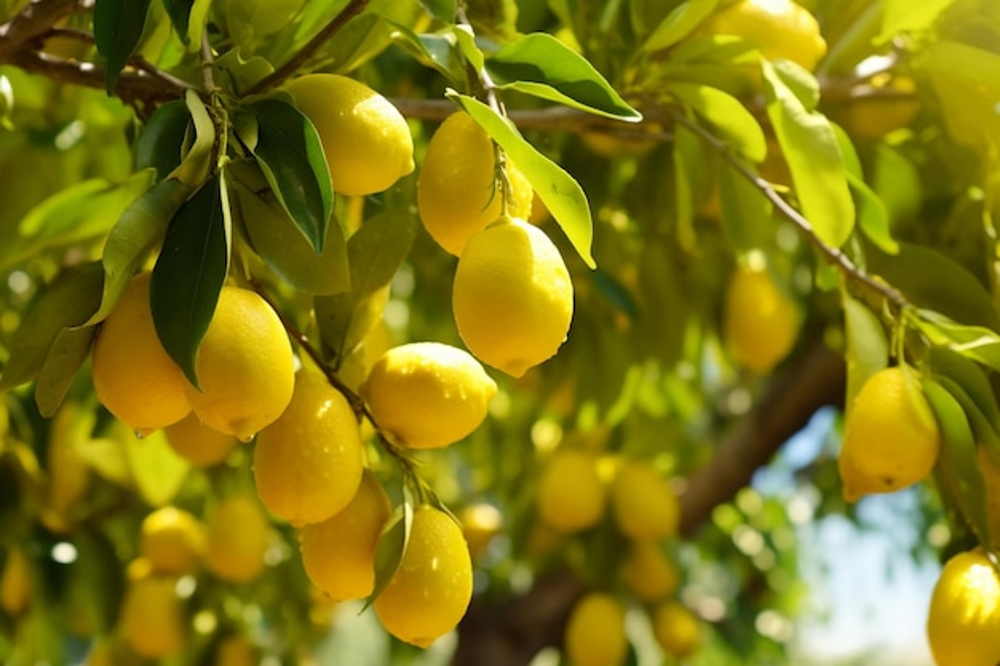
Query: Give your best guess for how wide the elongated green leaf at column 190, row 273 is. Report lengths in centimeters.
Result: Something like 3.7 cm.
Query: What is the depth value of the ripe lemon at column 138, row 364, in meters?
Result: 1.068 m or so.
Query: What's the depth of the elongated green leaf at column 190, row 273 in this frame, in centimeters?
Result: Looks like 104.5 cm.
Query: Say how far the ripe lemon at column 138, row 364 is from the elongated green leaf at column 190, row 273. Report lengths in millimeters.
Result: roughly 62 mm
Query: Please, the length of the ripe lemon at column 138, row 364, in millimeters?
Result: Looks like 77 mm.
